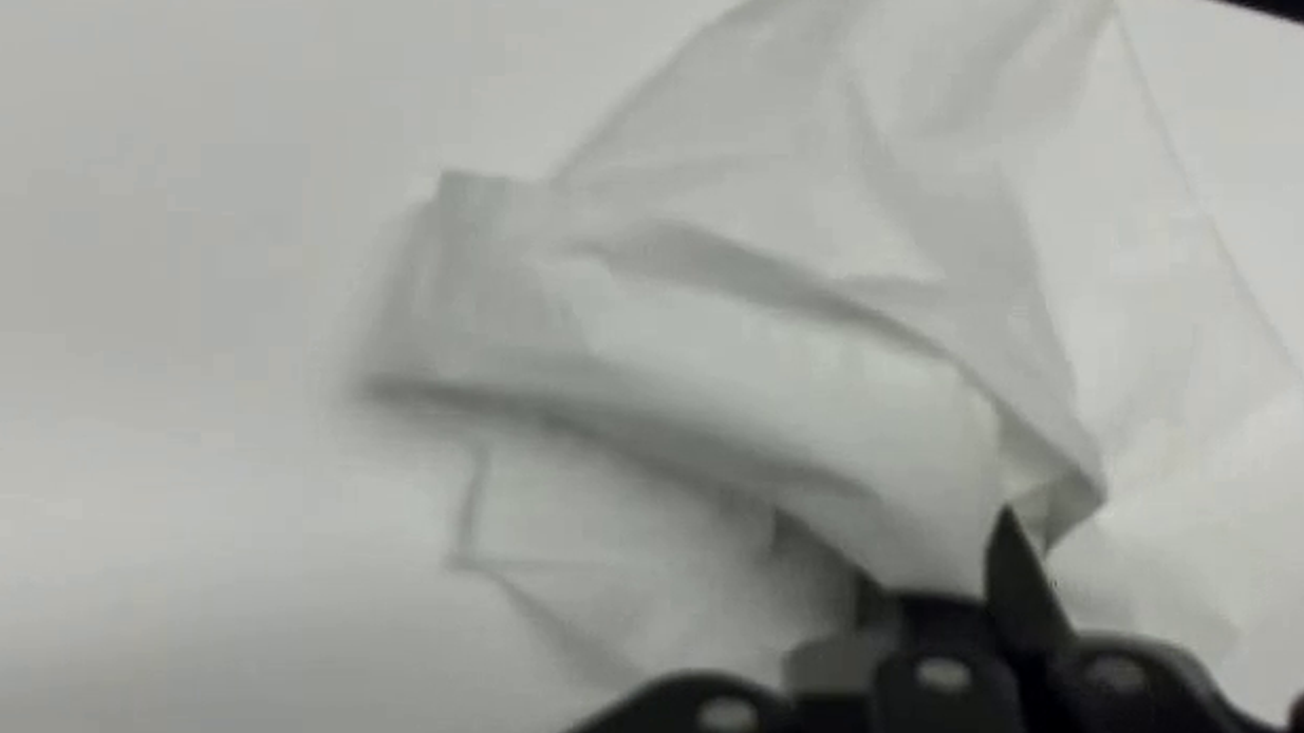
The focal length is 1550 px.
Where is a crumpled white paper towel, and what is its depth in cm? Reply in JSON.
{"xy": [810, 241], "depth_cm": 15.8}
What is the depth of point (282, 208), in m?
0.159
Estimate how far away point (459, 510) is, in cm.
16.9
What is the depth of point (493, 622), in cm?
17.2
